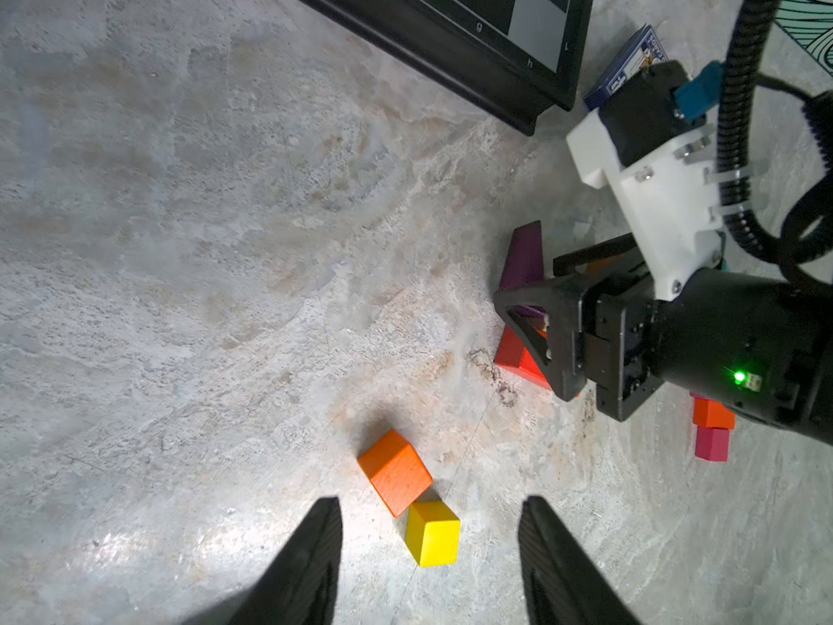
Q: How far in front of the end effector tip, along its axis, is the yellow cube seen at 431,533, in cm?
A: 7.5 cm
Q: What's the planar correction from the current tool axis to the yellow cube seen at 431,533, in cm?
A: right: 0.3 cm; down: 12.3 cm
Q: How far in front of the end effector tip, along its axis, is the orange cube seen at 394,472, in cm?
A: 8.0 cm
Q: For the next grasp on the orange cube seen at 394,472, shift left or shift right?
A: left
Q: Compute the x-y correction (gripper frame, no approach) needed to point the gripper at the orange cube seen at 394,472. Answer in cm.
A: left: 1.8 cm; down: 8.1 cm
